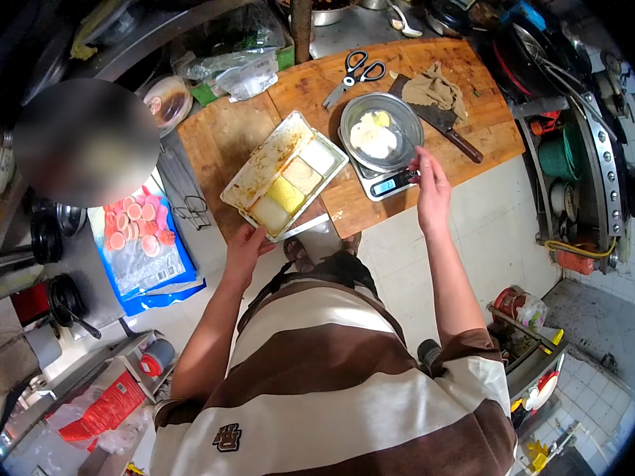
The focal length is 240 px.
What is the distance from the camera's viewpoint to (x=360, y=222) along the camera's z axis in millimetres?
517

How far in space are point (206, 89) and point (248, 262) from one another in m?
0.373

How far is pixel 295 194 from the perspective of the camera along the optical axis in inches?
18.72

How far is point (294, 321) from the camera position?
31.1cm

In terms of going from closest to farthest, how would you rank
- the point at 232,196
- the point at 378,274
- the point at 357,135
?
the point at 232,196 → the point at 357,135 → the point at 378,274

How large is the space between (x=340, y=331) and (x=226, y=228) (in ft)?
1.082

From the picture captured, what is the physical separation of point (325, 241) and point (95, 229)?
42.38 inches

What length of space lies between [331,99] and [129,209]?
0.550 metres

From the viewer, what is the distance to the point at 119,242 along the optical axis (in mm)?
491

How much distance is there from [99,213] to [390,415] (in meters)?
0.781

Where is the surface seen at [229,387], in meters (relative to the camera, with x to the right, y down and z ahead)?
(-0.105, 0.179, 0.239)

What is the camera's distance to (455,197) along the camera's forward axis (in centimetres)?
127.1

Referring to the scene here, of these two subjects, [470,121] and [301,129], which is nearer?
[301,129]

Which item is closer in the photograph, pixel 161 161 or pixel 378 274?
pixel 161 161

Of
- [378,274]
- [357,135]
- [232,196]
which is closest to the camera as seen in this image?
[232,196]

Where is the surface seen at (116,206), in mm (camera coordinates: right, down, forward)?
(-531, -92, 480)

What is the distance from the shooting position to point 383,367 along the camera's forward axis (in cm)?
25.3

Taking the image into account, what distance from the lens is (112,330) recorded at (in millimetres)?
1226

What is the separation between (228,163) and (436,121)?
487mm

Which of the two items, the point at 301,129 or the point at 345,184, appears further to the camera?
the point at 345,184

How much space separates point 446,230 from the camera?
1.151 ft

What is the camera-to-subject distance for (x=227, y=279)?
1.269 feet

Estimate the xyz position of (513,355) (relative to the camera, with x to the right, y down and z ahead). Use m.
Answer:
(1.297, 0.740, 1.063)
